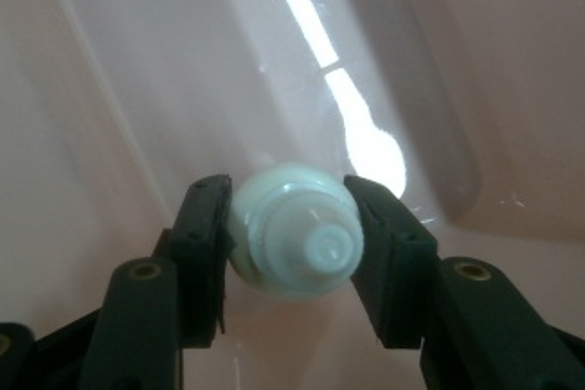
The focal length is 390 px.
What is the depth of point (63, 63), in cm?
17.6
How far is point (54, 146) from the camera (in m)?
0.18
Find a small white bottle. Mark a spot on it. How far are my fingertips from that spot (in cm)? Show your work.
Where the fingertips would meet: pixel (278, 209), depth ≈ 11.2 cm
Small white bottle: pixel (297, 243), depth ≈ 7.3 cm
Ahead = object depth - fingertip depth = 7.3 - 11.2 = -3.9 cm
Right of the fingertips ≈ 0.0 cm
Down from the fingertips ≈ 0.3 cm
Distance = √(ahead² + right² + down²) = √((-3.9)² + 0.0² + 0.3²) = 3.9 cm
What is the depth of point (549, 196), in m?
0.14
